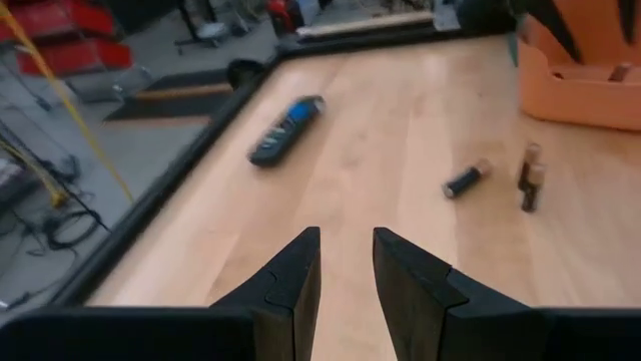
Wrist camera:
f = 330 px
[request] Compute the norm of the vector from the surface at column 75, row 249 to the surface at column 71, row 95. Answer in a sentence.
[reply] They're about 270 cm apart.
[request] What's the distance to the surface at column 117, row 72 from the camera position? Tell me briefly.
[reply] Roughly 321 cm from the viewpoint.
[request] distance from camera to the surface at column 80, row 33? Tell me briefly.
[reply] Somewhere near 282 cm.
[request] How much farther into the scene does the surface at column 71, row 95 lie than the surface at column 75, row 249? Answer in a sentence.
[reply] It's 186 cm deeper.
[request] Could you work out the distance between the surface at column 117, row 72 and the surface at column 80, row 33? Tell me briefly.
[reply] Around 45 cm.
